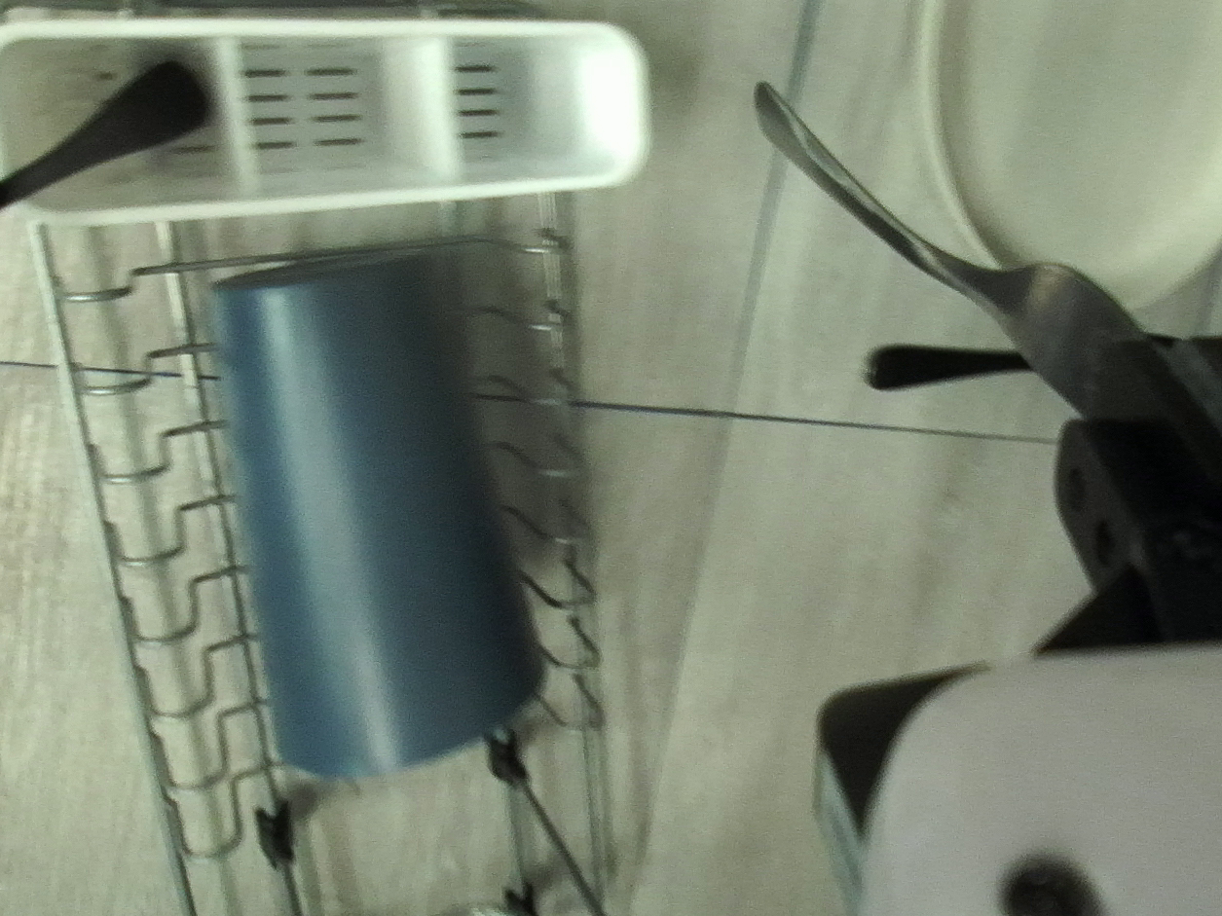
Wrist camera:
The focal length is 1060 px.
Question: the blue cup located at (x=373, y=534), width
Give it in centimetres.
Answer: 7.5

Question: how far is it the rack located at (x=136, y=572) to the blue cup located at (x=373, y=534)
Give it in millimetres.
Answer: 118

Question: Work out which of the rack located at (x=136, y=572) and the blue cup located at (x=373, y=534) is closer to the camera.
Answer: blue cup

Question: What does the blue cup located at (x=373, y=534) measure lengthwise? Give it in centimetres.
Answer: 15.1

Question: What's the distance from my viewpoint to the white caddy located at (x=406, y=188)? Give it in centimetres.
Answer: 28.5

